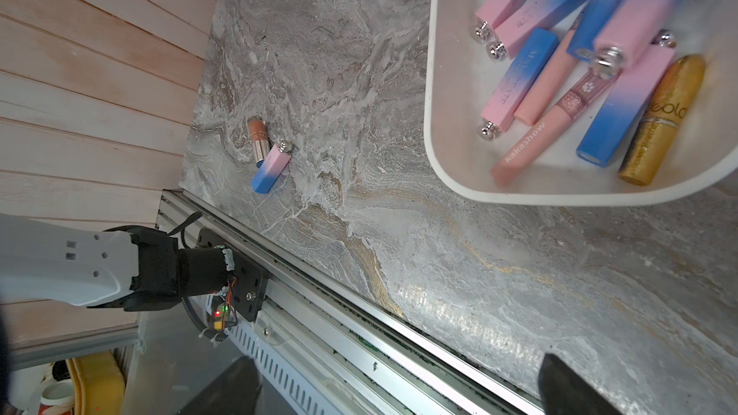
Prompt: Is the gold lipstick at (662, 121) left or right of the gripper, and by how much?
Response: right: 6.1 in

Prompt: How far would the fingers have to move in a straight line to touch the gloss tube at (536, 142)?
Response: 7.2 in

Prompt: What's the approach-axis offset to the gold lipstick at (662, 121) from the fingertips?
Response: 4.6 in

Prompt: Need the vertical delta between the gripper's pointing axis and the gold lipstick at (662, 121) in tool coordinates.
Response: up: 2.1 in

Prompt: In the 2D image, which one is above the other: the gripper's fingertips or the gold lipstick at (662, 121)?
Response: the gold lipstick at (662, 121)

